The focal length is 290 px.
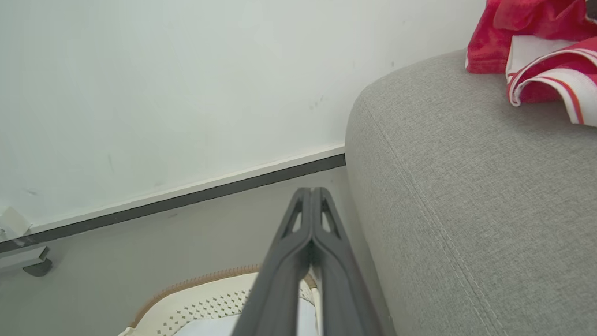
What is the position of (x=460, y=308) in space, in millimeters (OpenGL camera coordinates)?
(110, -96, -179)

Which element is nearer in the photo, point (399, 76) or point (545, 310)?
point (545, 310)

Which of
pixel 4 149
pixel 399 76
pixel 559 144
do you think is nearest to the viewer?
pixel 559 144

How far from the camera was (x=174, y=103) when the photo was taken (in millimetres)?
688

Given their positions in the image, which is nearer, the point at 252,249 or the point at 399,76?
the point at 399,76

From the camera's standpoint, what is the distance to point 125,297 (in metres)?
0.672

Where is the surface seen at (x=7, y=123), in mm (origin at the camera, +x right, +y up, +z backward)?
(-705, 109, -692)

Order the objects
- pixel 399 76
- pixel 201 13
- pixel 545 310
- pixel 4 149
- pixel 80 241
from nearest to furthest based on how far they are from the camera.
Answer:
pixel 545 310 → pixel 399 76 → pixel 201 13 → pixel 4 149 → pixel 80 241

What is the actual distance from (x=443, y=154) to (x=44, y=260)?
3.324ft

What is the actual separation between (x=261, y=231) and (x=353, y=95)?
1.349 feet

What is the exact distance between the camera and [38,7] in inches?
21.87

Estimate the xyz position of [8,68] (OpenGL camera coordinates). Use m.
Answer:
(-0.629, 0.216, -0.618)

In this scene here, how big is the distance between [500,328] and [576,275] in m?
0.053

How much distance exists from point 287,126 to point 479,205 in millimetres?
578

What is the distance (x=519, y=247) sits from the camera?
0.170m

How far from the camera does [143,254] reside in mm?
765

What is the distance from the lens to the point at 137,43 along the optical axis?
0.605 meters

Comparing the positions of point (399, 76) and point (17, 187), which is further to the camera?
point (17, 187)

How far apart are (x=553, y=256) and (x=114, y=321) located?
791mm

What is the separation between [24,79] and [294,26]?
60.8cm

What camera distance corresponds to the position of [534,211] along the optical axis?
0.585 feet

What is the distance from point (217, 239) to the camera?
737 millimetres

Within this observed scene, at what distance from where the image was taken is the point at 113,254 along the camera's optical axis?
31.43 inches
